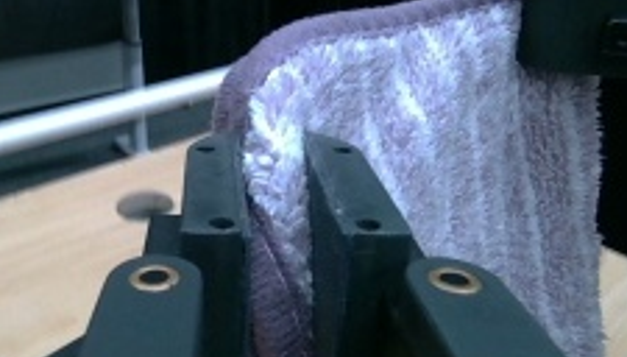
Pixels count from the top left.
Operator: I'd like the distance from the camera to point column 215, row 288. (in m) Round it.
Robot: 0.07 m
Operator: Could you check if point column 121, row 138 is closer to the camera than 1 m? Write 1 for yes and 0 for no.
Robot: 0
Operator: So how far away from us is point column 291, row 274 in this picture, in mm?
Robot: 87 mm
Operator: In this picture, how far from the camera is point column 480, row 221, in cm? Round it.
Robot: 15 cm
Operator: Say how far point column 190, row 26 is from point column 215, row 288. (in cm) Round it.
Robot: 246 cm
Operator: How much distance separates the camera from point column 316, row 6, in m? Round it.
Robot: 1.54 m
